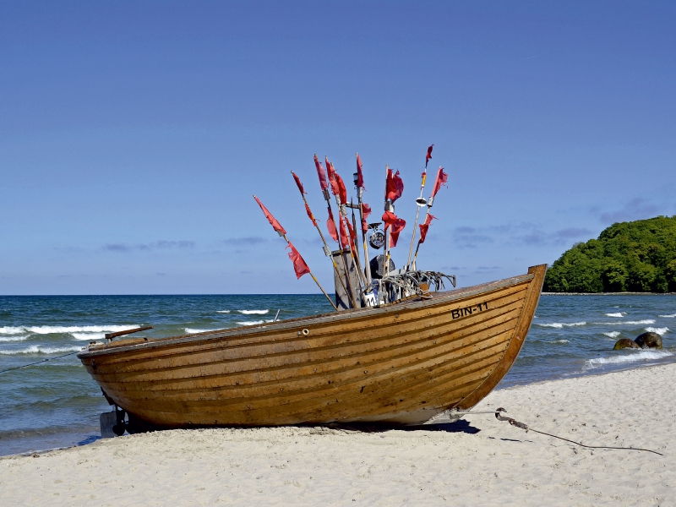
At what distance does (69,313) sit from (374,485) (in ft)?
131

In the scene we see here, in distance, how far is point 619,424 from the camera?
26.8 ft

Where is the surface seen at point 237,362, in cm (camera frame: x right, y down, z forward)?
(-106, 114, 683)

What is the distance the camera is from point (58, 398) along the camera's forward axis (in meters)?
12.1

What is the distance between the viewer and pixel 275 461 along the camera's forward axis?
6188 mm

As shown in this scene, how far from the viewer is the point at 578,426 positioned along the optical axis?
8.16 metres

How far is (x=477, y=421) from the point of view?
8.38 metres

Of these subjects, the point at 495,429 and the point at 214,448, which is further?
the point at 495,429

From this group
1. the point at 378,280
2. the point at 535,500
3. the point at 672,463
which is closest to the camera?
the point at 535,500

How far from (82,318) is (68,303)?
2360 centimetres

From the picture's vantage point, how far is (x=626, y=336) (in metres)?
23.9

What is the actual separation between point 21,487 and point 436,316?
13.5 feet

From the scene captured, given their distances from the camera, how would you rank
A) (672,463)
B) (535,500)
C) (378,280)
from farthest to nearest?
(378,280), (672,463), (535,500)

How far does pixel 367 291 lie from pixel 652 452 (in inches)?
134

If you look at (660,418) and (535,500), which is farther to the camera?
(660,418)

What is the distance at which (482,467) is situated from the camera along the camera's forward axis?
598 cm

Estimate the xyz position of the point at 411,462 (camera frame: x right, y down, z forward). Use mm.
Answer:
(682, 1953, 6102)

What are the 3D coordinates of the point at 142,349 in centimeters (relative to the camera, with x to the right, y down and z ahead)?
(-217, 106, 725)

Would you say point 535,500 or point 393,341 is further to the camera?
point 393,341

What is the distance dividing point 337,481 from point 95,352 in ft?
12.2

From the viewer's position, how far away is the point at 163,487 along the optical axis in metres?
5.64

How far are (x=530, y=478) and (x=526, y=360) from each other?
1235cm

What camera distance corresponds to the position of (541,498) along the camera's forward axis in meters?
5.10
